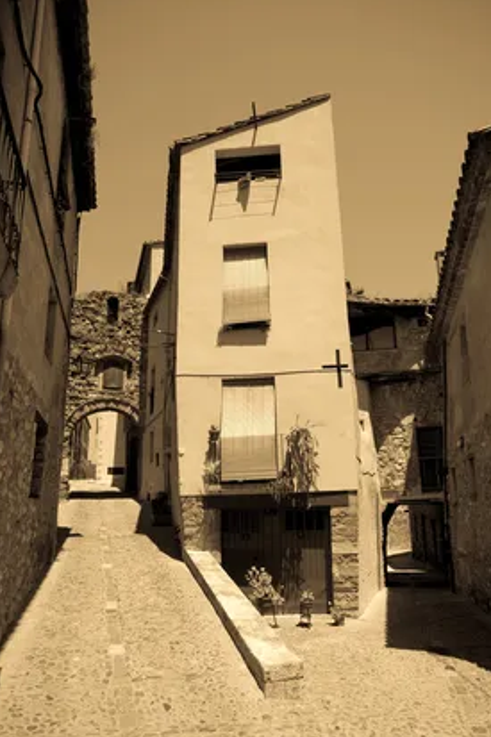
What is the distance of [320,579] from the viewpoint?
10.3 metres

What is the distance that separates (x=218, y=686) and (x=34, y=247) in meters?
5.82

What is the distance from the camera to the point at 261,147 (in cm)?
1268

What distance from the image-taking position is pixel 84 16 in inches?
309

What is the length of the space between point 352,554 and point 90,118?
10.0m

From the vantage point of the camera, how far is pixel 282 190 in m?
12.3

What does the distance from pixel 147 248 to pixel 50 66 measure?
16783mm

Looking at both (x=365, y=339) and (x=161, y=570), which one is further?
(x=365, y=339)

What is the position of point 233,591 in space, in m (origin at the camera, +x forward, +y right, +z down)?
(7.56, -0.19, 3.52)

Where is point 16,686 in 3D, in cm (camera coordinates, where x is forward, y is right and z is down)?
(464, -221, 308)

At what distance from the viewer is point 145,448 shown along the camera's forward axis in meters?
18.5

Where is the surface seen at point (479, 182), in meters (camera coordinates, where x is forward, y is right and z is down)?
(7.69, 3.61, -2.84)

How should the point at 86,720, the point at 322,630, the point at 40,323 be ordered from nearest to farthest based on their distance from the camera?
the point at 86,720
the point at 40,323
the point at 322,630

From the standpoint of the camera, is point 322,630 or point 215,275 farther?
point 215,275

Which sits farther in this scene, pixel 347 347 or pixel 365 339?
pixel 365 339

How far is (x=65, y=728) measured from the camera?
400 centimetres

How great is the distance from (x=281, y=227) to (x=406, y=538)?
1732 cm

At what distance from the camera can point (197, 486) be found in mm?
10531

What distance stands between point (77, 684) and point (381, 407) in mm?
15874

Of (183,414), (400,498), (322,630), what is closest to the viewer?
(322,630)

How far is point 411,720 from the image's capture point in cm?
471

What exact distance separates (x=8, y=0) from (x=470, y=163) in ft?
20.7

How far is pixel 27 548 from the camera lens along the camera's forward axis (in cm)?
693
